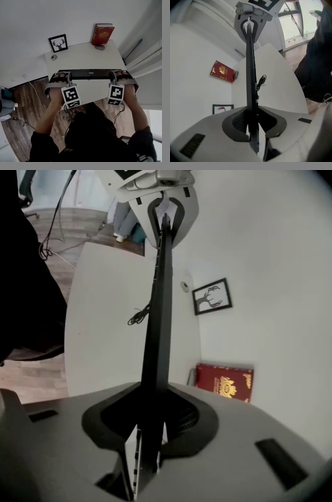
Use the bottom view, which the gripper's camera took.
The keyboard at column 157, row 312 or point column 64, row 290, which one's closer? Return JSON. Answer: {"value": "keyboard at column 157, row 312"}
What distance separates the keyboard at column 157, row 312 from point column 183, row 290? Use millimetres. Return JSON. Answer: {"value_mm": 487}
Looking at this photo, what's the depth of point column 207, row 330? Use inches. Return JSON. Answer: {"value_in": 21.0}
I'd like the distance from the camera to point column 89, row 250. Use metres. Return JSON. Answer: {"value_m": 0.233}
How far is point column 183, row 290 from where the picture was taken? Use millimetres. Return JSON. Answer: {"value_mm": 515}
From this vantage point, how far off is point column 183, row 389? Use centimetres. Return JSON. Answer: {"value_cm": 9.1}
